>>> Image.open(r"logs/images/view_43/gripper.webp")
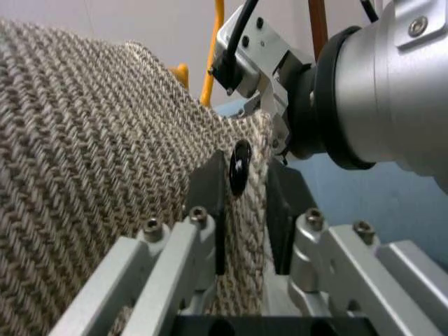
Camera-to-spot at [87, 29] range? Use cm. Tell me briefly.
Roughly 69.1 centimetres from the viewpoint.

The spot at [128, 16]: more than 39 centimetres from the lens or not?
yep

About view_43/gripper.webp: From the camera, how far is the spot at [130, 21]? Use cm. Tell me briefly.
It's roughly 69.0 centimetres from the lens.

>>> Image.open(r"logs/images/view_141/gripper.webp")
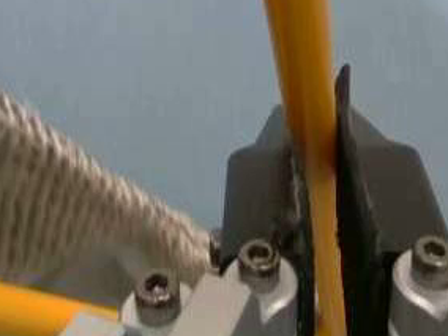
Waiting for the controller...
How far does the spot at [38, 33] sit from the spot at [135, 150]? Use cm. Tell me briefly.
I get 14.8 centimetres.

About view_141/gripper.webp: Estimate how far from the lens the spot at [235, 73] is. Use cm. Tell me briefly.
I'd estimate 52.8 centimetres.

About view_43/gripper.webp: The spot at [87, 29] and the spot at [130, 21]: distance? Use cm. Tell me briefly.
Approximately 13.6 centimetres.

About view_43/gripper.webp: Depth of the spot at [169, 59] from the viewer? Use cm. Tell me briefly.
Depth: 74.5 centimetres.

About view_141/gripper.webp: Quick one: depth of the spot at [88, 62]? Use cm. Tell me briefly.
That's 58.3 centimetres.

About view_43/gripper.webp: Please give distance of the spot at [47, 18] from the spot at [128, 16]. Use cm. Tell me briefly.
The distance is about 22.8 centimetres.

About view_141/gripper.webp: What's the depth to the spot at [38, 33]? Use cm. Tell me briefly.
Close to 59.5 centimetres.

